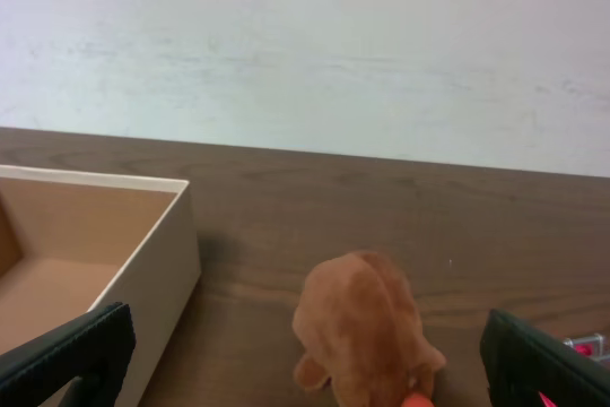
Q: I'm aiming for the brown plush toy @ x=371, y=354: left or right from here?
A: I'd say right.
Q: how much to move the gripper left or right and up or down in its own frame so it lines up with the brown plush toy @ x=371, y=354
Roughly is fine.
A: Go 2 inches to the right and 4 inches down.
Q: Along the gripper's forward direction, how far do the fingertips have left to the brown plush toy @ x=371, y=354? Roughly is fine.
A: Roughly 3 inches ahead of the tips.
